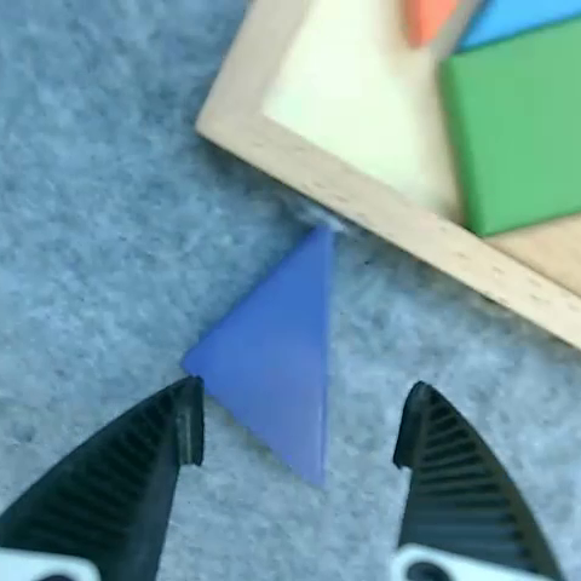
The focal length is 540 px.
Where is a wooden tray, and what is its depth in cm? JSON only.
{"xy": [300, 103], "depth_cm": 11.2}
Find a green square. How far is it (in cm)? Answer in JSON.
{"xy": [529, 96], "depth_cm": 10.2}
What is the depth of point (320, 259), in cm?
11.4
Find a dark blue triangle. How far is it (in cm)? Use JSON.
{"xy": [260, 362], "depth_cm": 12.2}
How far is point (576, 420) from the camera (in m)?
0.132
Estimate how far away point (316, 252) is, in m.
0.114
